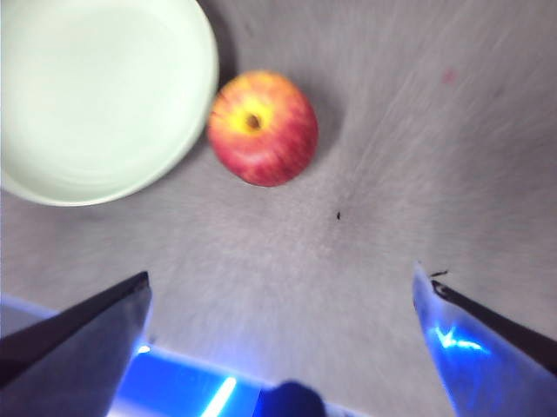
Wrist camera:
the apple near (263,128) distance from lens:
238 millimetres
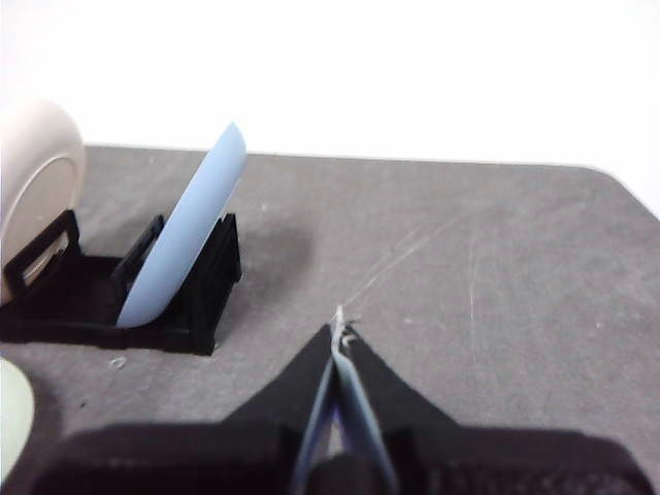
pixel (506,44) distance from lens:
680 millimetres
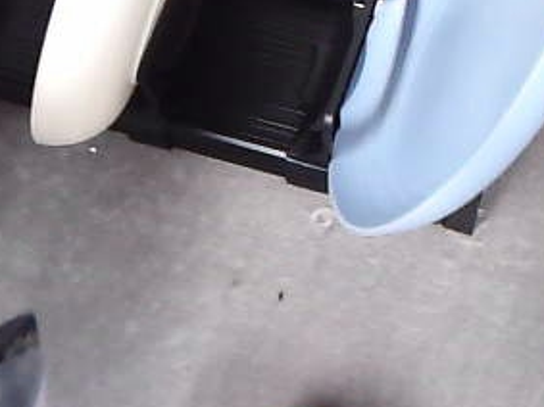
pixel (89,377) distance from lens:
429 millimetres
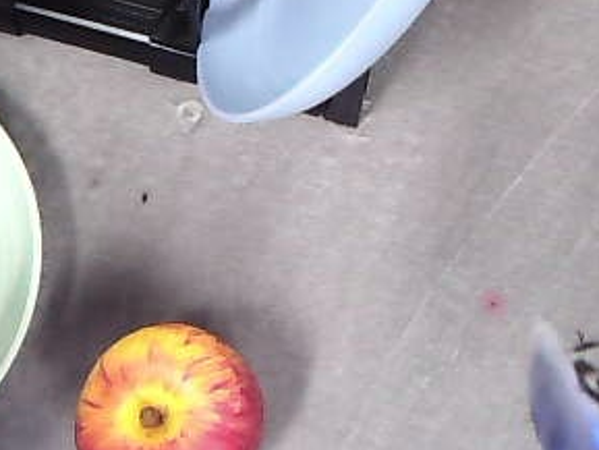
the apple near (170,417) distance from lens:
337 millimetres
